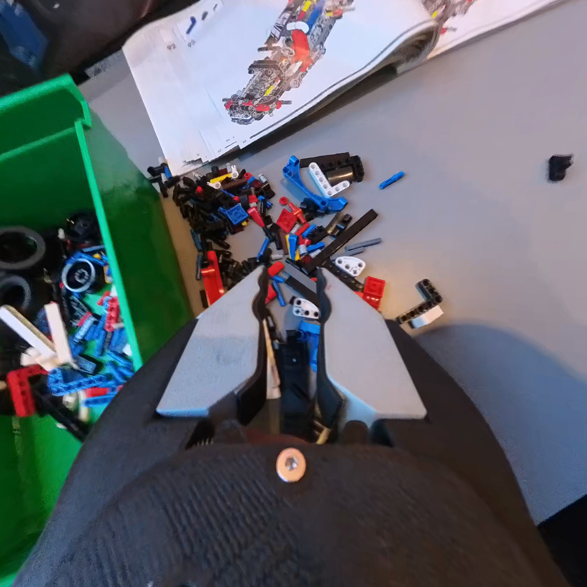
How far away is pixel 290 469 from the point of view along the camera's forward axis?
53mm

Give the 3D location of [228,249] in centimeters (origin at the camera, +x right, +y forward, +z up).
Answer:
(-6.2, 23.5, 4.2)

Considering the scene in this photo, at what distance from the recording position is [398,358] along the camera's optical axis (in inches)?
3.07

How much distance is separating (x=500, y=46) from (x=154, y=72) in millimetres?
362

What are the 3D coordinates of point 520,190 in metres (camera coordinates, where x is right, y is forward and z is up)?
(0.203, 0.220, 0.092)

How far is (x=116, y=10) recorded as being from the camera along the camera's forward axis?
27.4 cm

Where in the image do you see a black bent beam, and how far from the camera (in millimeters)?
[435,297], 205 millimeters

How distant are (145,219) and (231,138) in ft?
0.385

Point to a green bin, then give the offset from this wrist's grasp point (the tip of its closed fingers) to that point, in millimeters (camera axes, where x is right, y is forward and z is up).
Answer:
(111, 222), offset (-103, -13, 25)

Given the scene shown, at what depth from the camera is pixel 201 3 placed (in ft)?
0.891

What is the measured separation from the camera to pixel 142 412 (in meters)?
0.063

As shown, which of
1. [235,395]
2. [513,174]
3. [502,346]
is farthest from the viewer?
[513,174]

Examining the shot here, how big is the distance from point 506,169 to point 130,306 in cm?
31.8

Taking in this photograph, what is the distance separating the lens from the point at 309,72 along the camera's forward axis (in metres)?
0.235

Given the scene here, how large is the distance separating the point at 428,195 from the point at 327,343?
0.212 metres

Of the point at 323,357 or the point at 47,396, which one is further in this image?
the point at 47,396

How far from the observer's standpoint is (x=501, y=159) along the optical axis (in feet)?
0.743

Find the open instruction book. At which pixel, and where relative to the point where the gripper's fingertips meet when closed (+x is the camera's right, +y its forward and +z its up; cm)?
(222, 79), offset (-7.3, 10.2, 20.6)

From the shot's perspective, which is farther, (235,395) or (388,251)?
(388,251)

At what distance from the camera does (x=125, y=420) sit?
6.2cm

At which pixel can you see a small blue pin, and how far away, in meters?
(391, 180), 0.228 meters

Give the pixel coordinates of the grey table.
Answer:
[476, 127]
